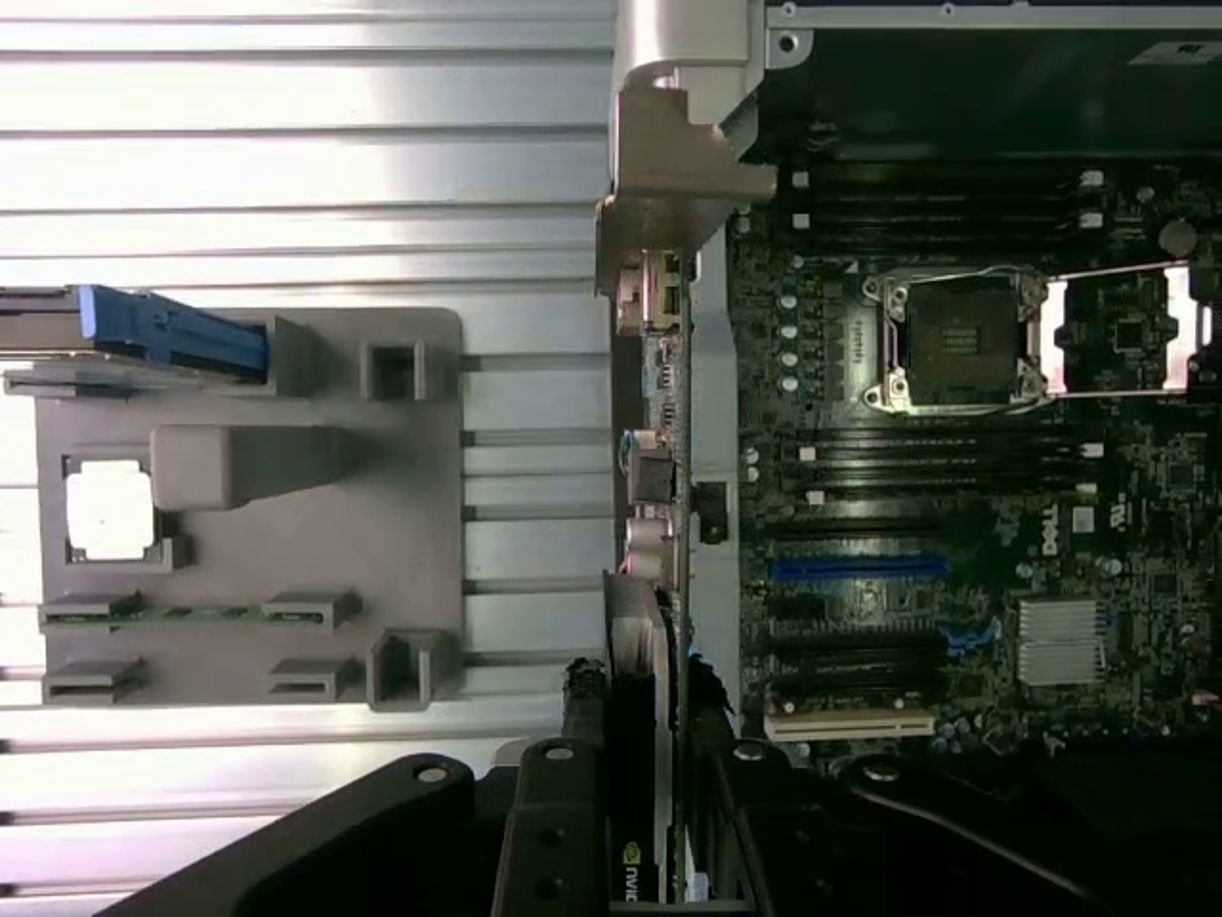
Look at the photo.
In reality, the CPU socket is 3.3 inches wide.
The motherboard at <982, 545> and the CPU socket at <957, 329> sit about 4.5 inches from each other.
